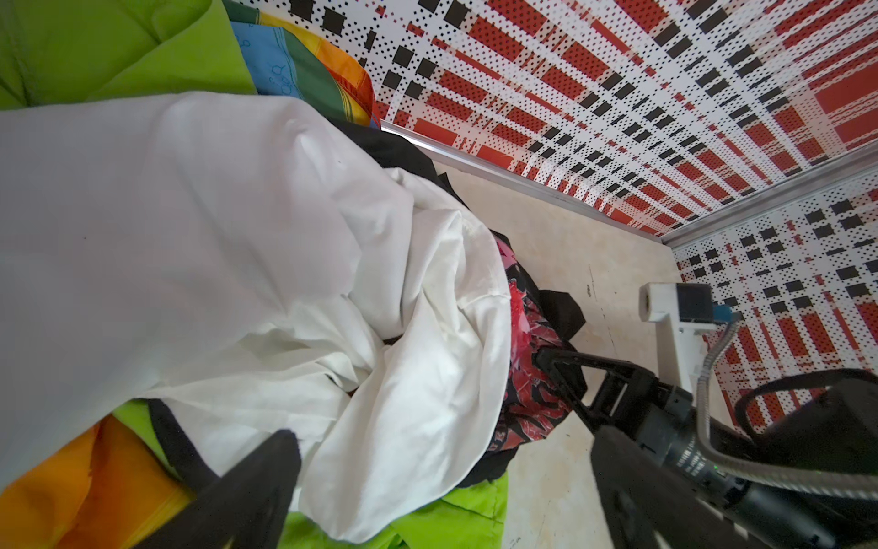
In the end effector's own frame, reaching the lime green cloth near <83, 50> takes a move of 21.2 centimetres left, 11.6 centimetres up and 15.9 centimetres forward.
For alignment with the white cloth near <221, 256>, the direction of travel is left.
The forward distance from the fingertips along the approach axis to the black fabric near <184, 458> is 5.1 centimetres.
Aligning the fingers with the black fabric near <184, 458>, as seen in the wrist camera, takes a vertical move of 7.8 centimetres down.
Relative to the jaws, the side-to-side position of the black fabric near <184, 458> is 14.5 centimetres left.
